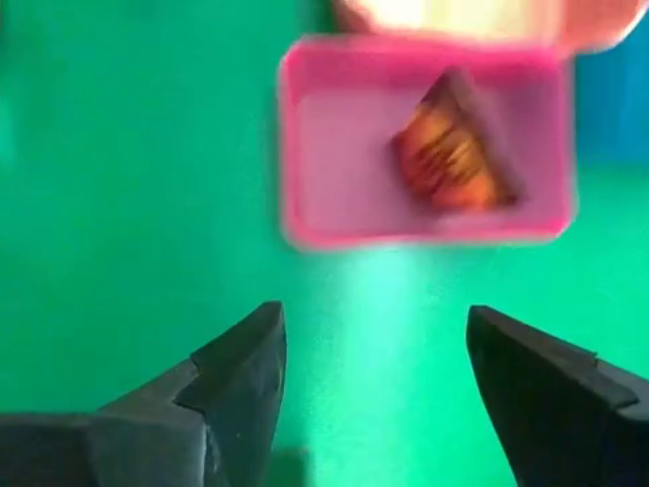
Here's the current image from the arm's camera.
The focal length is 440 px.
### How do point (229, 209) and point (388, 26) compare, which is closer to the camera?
The closer one is point (388, 26).

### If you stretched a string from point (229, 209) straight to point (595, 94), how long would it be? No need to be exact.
Best guess: 0.29 m.

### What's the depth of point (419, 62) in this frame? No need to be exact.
I'd say 0.29 m.

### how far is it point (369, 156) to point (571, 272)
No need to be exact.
Roughly 0.19 m in a straight line.

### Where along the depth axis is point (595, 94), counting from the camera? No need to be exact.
0.32 m or so.

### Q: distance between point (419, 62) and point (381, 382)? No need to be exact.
I get 0.23 m.

